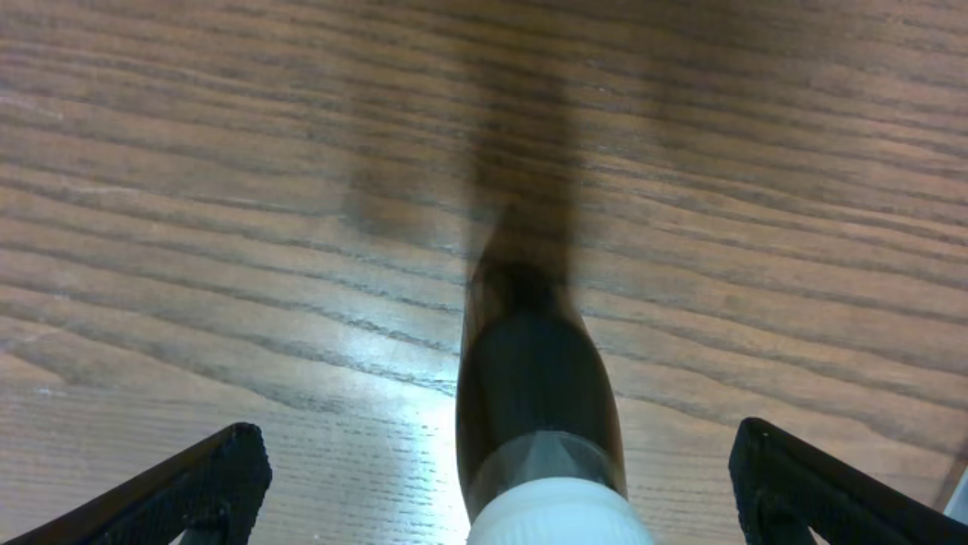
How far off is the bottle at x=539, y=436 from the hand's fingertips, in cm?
Roughly 1.7 cm.
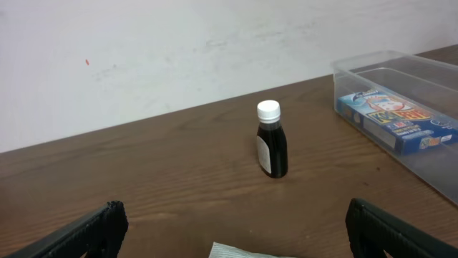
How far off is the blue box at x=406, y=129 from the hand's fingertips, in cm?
Roughly 31.9 cm.
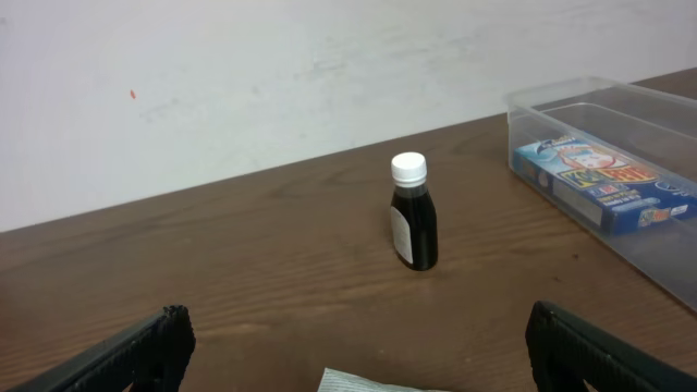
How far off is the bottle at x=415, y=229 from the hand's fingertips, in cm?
Roughly 23.1 cm.
